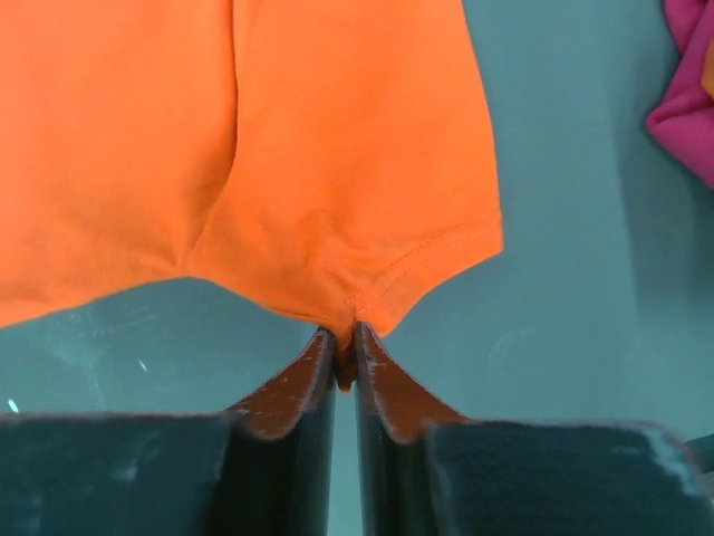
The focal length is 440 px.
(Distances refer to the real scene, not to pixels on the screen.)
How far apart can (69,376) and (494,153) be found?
0.235 metres

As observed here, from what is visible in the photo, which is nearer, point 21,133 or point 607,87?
point 21,133

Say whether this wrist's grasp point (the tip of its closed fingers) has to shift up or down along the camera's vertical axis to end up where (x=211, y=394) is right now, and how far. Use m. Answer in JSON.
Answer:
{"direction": "down", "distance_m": 0.041}

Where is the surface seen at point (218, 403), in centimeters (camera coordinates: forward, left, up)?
(21.7, 6.9, -6.6)

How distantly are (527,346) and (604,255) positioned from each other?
6.4cm

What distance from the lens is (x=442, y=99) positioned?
0.193 meters

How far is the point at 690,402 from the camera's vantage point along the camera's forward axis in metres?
0.250

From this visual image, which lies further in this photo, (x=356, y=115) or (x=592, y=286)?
(x=592, y=286)

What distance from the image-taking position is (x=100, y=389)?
0.688 ft

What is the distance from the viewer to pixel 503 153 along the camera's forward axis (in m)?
0.220

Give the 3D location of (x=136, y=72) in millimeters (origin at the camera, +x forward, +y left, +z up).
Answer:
(188, 96, 87)

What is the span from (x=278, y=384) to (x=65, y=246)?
15.4 cm

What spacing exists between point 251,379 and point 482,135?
0.160m

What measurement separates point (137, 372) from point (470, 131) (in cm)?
19.4

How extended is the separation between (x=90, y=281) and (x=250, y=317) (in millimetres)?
73

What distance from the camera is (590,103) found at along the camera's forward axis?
0.729 feet

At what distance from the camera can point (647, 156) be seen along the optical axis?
0.229 metres

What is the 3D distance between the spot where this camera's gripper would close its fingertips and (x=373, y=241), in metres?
0.047

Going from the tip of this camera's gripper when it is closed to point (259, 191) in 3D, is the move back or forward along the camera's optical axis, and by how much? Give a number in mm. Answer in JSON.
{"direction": "forward", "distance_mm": 40}

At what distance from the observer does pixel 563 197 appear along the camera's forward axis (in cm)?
22.6

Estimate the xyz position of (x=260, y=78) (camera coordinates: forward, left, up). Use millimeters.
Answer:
(187, 41, 83)

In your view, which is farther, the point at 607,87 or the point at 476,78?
the point at 607,87

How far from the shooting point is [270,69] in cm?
18.6

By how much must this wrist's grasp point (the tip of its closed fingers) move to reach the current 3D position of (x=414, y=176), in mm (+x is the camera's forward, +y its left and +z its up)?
(43, -29, 62)

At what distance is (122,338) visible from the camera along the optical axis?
8.19 inches
